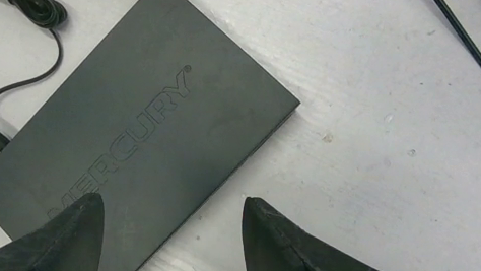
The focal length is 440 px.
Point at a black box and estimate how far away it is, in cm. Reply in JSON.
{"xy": [166, 108], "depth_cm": 22.8}
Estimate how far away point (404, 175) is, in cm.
22.9
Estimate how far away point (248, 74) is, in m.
0.222
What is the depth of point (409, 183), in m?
0.229
